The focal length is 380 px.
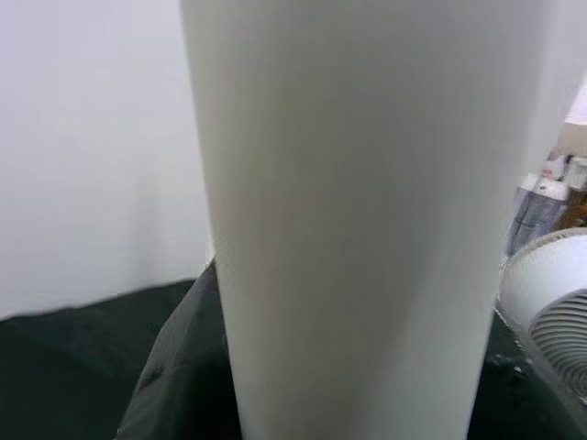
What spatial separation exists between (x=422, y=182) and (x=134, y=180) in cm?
45.4

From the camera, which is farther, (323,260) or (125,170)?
(125,170)

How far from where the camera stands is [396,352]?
5.7 centimetres

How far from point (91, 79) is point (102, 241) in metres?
0.186

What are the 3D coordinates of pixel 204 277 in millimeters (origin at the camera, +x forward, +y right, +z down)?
(78, -19, 12)

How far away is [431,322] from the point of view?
0.185 feet

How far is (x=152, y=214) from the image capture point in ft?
1.578

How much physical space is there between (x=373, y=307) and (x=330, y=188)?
19 millimetres

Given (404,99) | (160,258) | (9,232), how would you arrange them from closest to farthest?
(404,99) < (9,232) < (160,258)

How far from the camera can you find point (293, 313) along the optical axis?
57 millimetres

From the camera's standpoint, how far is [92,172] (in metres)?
0.413

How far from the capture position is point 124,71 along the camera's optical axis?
398mm

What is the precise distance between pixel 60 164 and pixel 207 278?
395mm

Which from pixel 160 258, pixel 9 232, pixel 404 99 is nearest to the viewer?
pixel 404 99

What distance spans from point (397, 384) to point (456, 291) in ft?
0.057

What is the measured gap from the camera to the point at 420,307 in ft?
0.181

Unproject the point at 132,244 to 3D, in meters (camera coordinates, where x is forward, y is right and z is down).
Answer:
(0.475, -0.211, 0.032)

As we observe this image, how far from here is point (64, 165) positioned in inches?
15.39

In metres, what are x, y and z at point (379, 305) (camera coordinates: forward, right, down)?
(0.055, 0.012, 0.013)

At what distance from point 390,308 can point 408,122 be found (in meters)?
0.027

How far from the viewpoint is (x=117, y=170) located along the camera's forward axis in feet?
1.414

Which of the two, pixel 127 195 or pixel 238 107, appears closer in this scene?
pixel 238 107

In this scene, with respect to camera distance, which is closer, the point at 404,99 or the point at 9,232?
the point at 404,99
